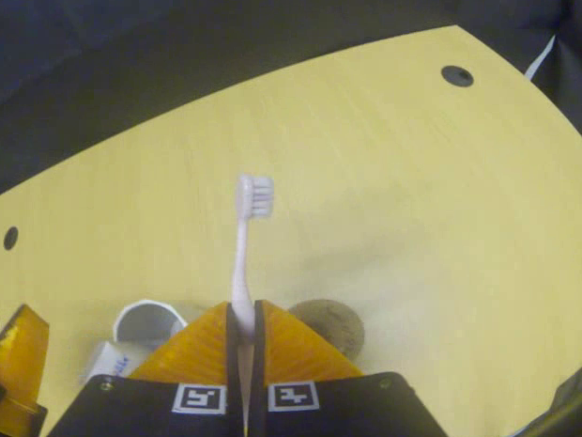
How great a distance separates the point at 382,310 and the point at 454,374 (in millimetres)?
110

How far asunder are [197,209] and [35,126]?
0.376 meters

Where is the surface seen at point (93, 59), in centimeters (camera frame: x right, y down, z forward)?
(-27.2, -25.9, 31.9)

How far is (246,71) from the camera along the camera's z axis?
1.447ft

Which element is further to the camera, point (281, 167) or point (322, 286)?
point (281, 167)

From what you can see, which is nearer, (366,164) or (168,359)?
(168,359)

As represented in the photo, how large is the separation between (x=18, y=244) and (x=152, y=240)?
329mm

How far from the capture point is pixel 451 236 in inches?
11.16

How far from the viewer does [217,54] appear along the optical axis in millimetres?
390

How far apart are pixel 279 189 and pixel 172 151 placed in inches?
7.34

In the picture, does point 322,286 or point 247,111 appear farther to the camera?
point 247,111

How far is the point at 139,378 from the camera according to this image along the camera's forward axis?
77mm

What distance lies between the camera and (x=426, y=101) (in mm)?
362

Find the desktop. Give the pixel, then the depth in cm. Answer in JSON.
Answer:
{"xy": [394, 191], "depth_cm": 31.7}

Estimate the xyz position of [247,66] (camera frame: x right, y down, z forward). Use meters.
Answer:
(-0.060, -0.270, 0.429)

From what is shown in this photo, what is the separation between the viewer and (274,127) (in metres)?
0.393

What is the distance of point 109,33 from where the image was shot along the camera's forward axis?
0.289 metres

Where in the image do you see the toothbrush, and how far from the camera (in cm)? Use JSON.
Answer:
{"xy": [242, 292], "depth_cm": 13.3}

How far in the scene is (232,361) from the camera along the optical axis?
9.4cm
